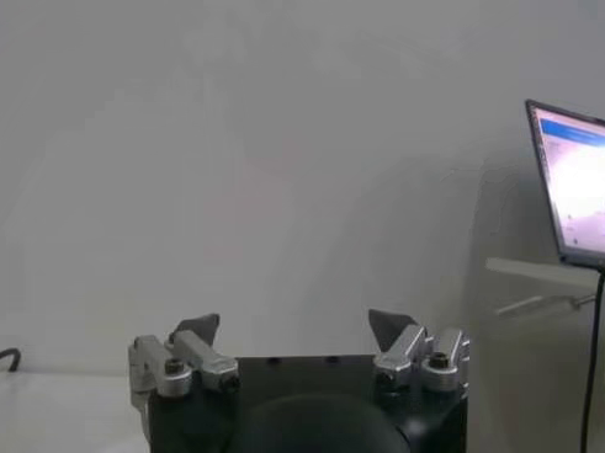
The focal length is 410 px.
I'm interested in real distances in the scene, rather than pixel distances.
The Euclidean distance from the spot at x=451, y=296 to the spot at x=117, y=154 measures 54.5 cm.
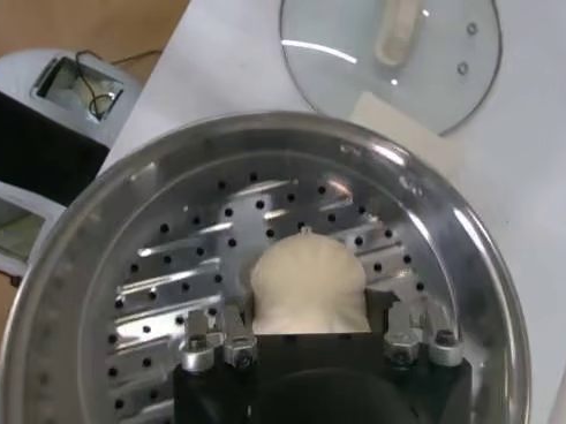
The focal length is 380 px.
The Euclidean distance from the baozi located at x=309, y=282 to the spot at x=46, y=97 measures 108.1 cm.
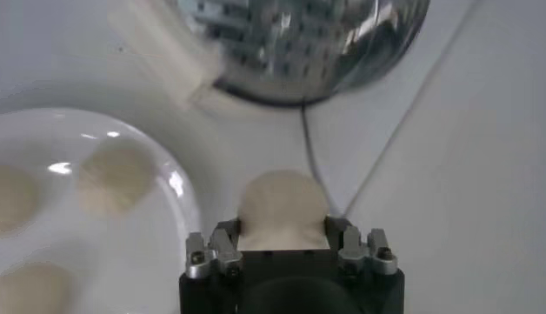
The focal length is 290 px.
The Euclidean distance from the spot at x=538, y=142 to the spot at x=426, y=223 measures 49.5 cm.
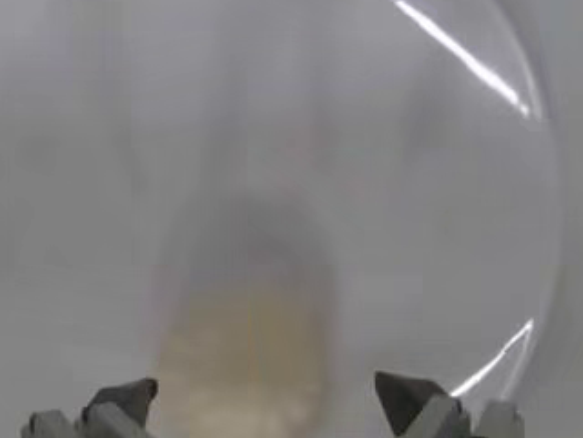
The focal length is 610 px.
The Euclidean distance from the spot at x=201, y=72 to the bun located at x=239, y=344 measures 13.2 cm.
